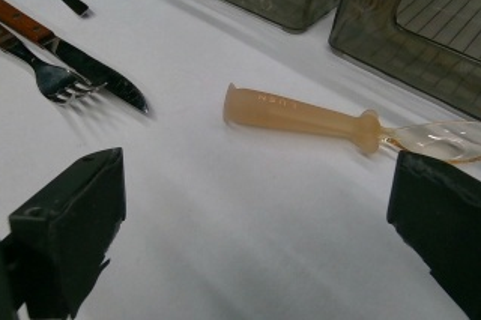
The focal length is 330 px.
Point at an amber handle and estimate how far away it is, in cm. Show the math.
Pixel: (257, 108)
Edge pixels: (224, 105), (379, 133)
Span in pixels = sqrt((379 - 224)^2 + (133 - 105)^2) = 158 px
True span: about 8.0 cm
Distance from the camera = focal length * true span / span in pixels = 330 * 8.0 / 158 = 16.7 cm
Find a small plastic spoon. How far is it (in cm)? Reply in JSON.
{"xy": [457, 141], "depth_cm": 16.5}
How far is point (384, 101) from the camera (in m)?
0.19
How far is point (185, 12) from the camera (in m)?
0.25
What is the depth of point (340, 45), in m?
0.21
